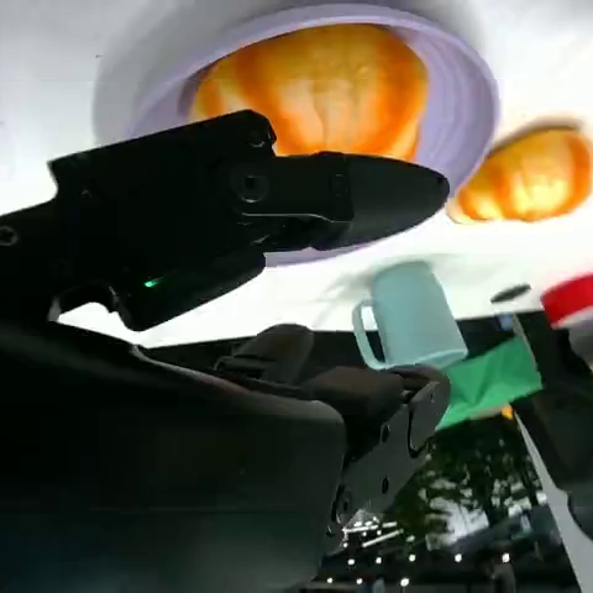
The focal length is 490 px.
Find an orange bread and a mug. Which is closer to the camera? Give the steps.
Orange bread: pixel (337, 87), depth ≈ 18.5 cm
Mug: pixel (418, 326), depth ≈ 44.6 cm
Compare the depths: 18.5 < 44.6
Answer: orange bread
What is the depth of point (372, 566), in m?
4.74
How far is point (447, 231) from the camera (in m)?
0.42
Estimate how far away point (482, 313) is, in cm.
71.9
